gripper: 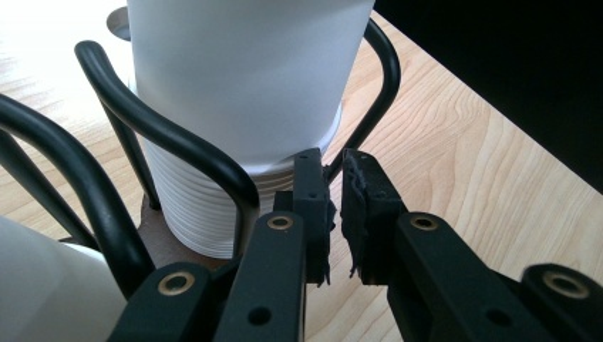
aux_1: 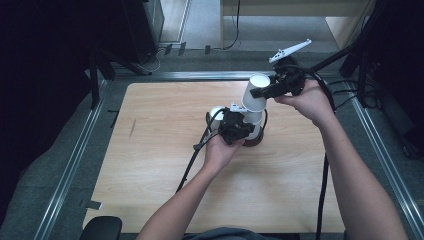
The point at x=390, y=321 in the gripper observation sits 189mm from the camera.
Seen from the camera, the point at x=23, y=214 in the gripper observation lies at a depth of 169mm.
